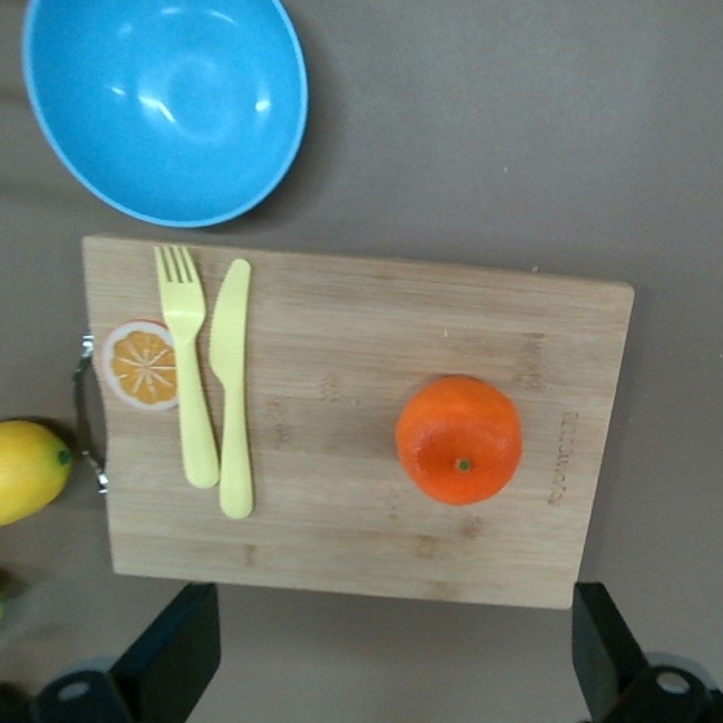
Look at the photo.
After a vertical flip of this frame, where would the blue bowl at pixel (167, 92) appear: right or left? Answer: Left.
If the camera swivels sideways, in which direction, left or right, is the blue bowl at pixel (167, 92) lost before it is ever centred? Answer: Right.
